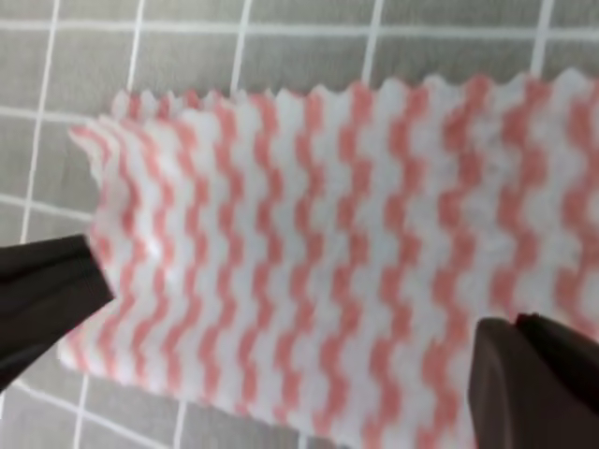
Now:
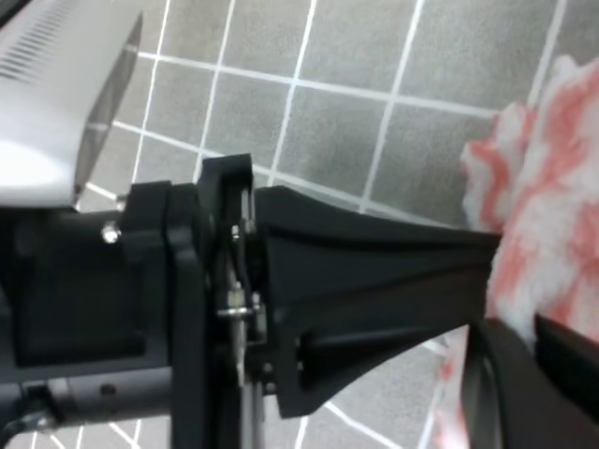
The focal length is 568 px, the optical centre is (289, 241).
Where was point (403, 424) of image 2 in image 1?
[67, 386]
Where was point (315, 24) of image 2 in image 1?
out of view
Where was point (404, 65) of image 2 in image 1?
[46, 85]
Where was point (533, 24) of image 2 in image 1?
[123, 51]
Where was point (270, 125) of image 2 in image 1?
out of view
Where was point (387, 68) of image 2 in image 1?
[36, 89]
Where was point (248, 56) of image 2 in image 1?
out of view
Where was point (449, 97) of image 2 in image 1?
[77, 110]
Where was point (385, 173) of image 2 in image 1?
[40, 176]
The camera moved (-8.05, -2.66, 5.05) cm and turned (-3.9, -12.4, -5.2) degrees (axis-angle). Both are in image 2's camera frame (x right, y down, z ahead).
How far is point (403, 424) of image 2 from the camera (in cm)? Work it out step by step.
In image 1: (67, 386)
Lens distortion: small
Corrected for the turn = (67, 386) rotated by (3.9, 12.4, 5.2) degrees = (192, 324)
Parallax in x = 192 - 403 = -211 px
Pixels from centre = 192 - 289 = -97 px
Depth = (focal length · move right - pixels from centre · move ahead) / parallax = (568 · (-8.05) - (-97) · 5.05) / (-211) = (-4572.4 - (-489.85)) / (-211) = -4082.55 / (-211) = 19.3 cm
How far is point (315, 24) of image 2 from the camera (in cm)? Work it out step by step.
In image 1: out of view, so can't triangulate
Estimated depth ≈ 22.2 cm
